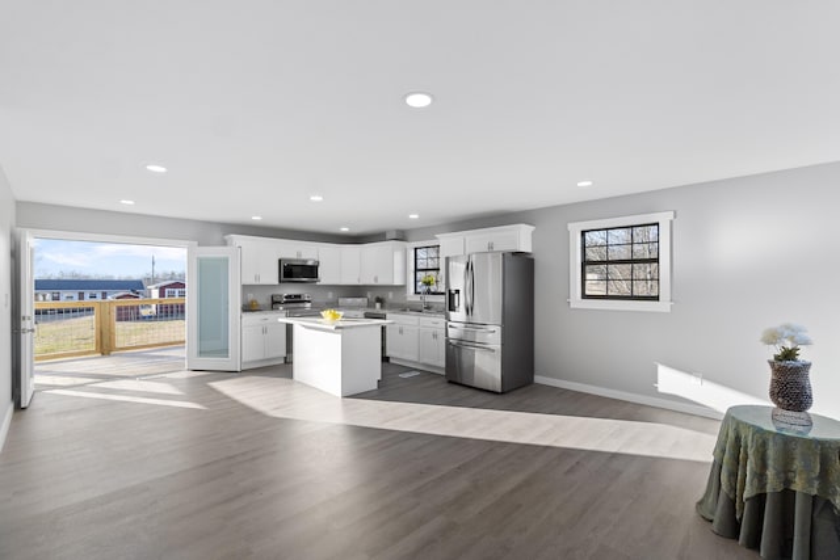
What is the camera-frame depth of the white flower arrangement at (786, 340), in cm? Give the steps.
Edges: (761, 342), (812, 342)
Physical span across the line of sight ~ 30.3 cm
Apparent span = 812 - 761 = 51 px
Focal length ~ 410 px
Depth = focal length * physical span / apparent span = 410 * 30.3 / 51 = 243.6 cm
